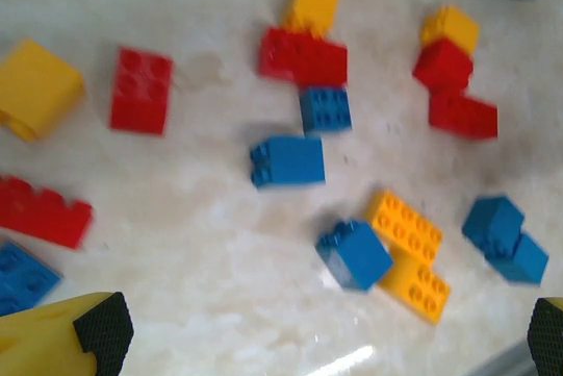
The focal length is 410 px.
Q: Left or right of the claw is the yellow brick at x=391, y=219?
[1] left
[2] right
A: 2
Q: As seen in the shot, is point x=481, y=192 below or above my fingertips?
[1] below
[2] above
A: 2
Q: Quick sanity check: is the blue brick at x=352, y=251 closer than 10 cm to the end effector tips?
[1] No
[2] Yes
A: 1
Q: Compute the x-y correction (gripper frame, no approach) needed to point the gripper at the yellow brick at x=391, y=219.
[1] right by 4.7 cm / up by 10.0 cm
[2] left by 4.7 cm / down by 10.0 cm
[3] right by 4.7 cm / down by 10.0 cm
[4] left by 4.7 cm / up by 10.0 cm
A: 3
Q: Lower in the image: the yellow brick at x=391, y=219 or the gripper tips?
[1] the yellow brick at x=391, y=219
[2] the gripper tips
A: 2
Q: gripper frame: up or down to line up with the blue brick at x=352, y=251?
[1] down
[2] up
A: 1
